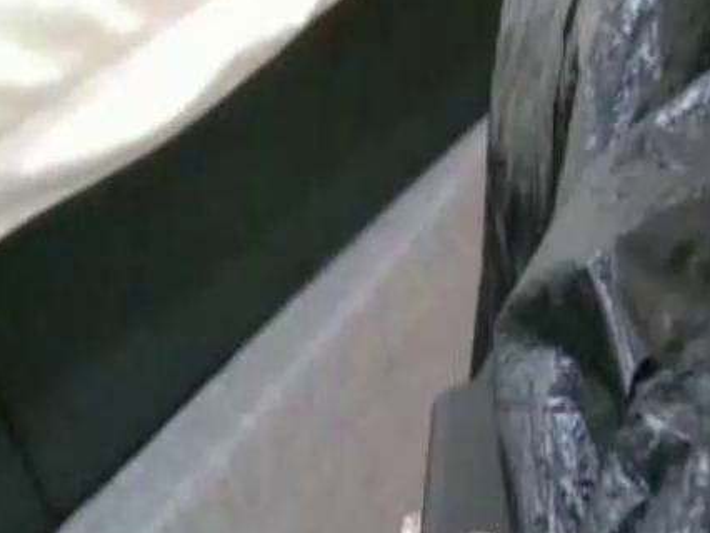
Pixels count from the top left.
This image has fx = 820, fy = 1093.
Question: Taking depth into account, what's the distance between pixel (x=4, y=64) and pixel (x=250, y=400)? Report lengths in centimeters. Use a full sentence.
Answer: The vector from pixel (x=4, y=64) to pixel (x=250, y=400) has a length of 19.1 centimeters.

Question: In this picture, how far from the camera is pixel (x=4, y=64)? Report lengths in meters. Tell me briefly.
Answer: The camera sees pixel (x=4, y=64) at a depth of 0.325 meters.

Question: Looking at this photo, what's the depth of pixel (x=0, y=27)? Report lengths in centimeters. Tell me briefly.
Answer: From the lens, pixel (x=0, y=27) is about 32.1 centimeters away.

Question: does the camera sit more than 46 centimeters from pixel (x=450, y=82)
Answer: yes

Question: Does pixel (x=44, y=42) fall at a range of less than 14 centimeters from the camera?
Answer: no

